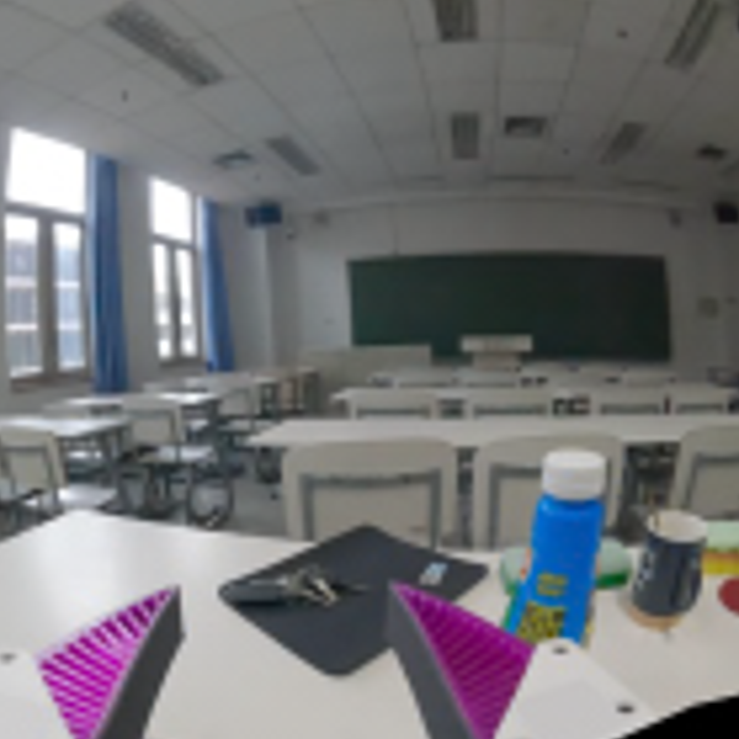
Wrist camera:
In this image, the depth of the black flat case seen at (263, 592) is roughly 1.5 feet.
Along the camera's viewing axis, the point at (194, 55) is 7.6 feet out.
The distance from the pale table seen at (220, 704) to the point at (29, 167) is 13.3 feet.
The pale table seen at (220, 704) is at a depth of 1.0 feet.
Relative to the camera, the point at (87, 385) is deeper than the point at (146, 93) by 3.3 feet.
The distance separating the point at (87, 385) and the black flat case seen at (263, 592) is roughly 13.1 feet.
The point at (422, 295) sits 20.0 feet from the camera.
